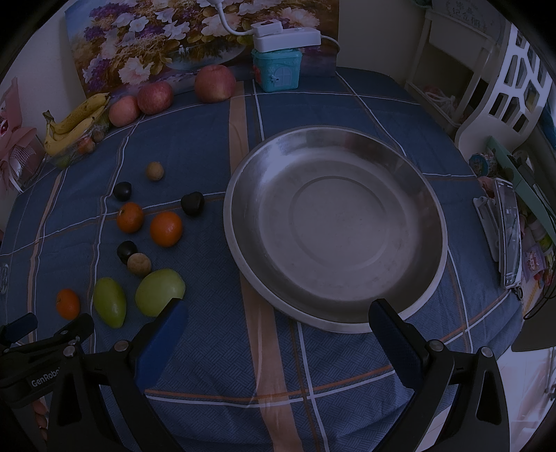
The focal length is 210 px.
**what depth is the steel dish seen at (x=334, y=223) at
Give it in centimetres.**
Approximately 22.9 cm.

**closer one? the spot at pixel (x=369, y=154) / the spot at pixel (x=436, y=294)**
The spot at pixel (x=436, y=294).

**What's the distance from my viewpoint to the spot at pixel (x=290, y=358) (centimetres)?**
Approximately 17.0 cm.

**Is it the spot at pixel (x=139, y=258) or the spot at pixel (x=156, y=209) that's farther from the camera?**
The spot at pixel (x=156, y=209).

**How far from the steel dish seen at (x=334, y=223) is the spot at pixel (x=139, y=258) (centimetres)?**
Approximately 21.4 cm.

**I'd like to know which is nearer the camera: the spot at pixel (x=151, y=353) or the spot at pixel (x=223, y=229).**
The spot at pixel (x=151, y=353).

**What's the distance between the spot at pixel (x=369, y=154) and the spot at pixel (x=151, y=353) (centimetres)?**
Approximately 29.9 cm.

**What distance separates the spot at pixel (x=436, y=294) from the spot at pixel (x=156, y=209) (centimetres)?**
Approximately 35.3 cm.

